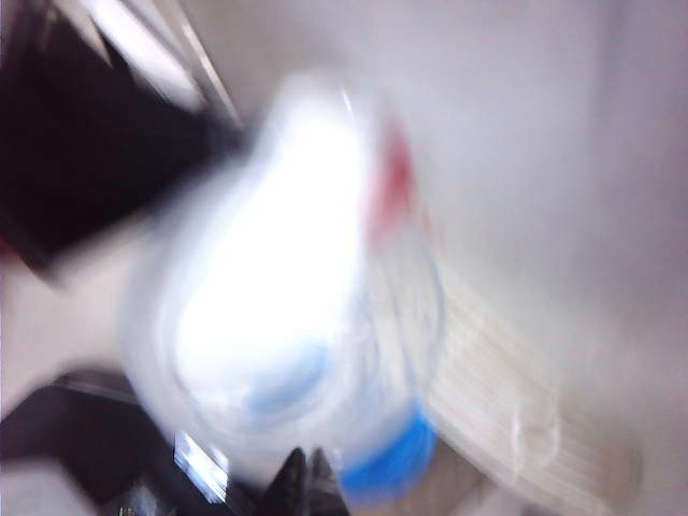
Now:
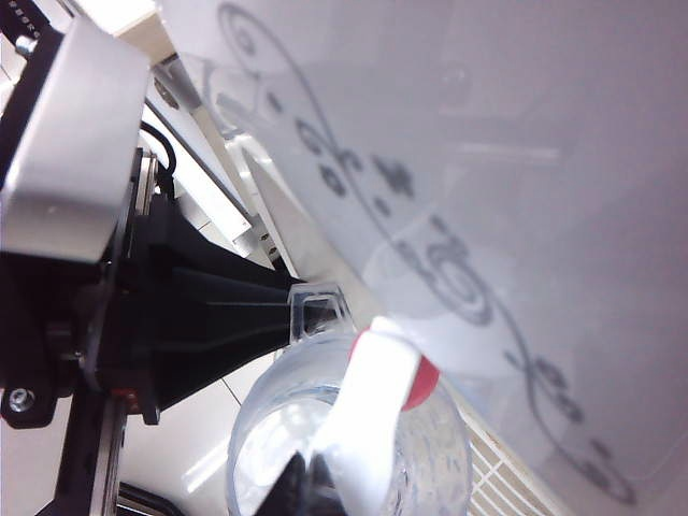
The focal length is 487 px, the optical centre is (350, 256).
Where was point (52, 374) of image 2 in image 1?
moved
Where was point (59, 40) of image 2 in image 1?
moved
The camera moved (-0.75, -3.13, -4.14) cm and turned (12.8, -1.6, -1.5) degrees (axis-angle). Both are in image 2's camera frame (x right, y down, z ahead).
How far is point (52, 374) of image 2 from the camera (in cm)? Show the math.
Same point in image 1: it moved, so can't triangulate
Depth by eye ≈ 15.3 cm
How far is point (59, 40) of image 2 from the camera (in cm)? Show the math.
Same point in image 1: it moved, so can't triangulate
Depth by eye ≈ 11.7 cm
